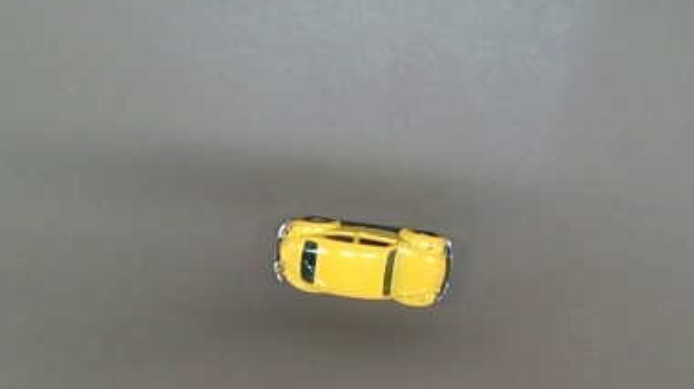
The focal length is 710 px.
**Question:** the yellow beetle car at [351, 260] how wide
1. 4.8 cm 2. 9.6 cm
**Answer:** 1

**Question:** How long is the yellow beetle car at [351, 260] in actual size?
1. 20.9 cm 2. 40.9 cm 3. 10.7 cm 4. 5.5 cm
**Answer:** 3

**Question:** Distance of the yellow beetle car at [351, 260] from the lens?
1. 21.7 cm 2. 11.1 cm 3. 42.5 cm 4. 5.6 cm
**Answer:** 3

